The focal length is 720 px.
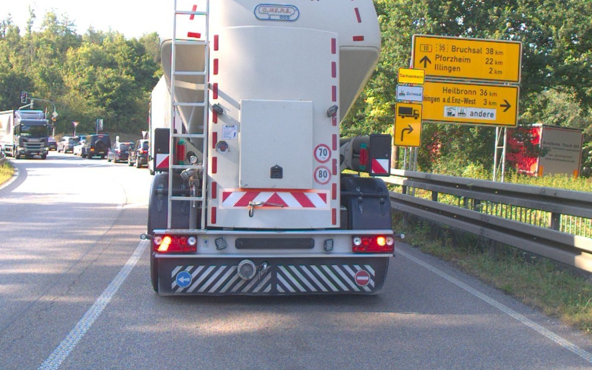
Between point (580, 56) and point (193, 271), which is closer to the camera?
point (193, 271)

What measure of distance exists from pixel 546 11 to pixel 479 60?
776 cm

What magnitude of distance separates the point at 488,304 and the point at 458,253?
2.99m

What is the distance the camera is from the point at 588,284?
27.5ft

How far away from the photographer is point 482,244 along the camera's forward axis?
10.7 m

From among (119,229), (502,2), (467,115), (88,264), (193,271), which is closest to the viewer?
(193,271)

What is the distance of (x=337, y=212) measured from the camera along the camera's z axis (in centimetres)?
724

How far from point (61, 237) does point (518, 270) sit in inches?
297

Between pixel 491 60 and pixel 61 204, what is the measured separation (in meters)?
11.8

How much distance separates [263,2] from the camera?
729 cm

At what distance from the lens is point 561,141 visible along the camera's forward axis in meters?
41.7

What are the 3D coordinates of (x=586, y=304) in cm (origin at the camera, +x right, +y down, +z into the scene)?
(287, 112, 722)

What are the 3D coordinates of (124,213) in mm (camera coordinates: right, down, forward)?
(-4018, 637, 16710)

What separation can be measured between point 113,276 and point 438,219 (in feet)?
18.3

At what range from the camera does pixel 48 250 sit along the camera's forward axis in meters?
10.7

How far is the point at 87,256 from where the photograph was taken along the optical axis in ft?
33.0

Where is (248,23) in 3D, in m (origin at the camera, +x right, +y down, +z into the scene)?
(-0.48, -1.58, 7.27)

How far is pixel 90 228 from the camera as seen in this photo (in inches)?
546

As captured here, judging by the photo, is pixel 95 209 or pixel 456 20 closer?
pixel 95 209

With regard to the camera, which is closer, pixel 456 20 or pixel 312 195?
pixel 312 195

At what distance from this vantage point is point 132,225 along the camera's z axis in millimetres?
14135

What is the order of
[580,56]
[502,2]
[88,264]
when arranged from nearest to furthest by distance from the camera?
[88,264]
[580,56]
[502,2]

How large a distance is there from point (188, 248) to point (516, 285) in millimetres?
3712
